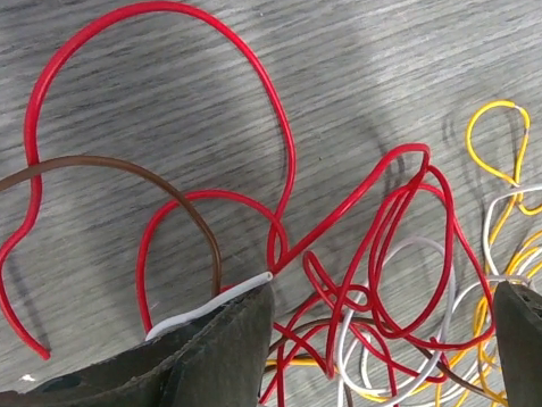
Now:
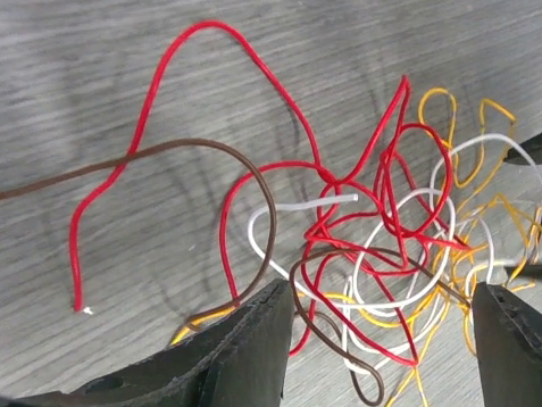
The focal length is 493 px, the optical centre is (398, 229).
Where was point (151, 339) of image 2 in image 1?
hidden
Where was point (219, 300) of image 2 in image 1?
hidden
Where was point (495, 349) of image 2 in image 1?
on the gripper
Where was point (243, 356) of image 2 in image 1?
on the gripper
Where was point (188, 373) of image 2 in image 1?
on the gripper
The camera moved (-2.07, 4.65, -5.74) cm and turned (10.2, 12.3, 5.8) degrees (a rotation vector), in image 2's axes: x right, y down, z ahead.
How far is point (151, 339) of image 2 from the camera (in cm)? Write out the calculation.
Same point in image 1: hidden, so can't triangulate
Depth by eye ≈ 17.0 cm
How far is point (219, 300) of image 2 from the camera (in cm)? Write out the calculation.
Same point in image 1: hidden, so can't triangulate
Depth by eye ≈ 18.2 cm
